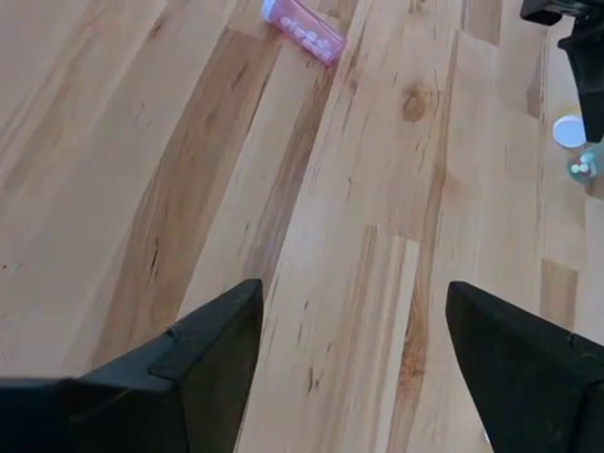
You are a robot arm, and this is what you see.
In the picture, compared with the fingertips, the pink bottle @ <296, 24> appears higher.
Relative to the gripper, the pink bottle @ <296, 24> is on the left.
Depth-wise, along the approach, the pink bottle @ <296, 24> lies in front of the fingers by 23.9 cm.
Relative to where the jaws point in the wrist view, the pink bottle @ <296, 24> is 9.6 cm up.
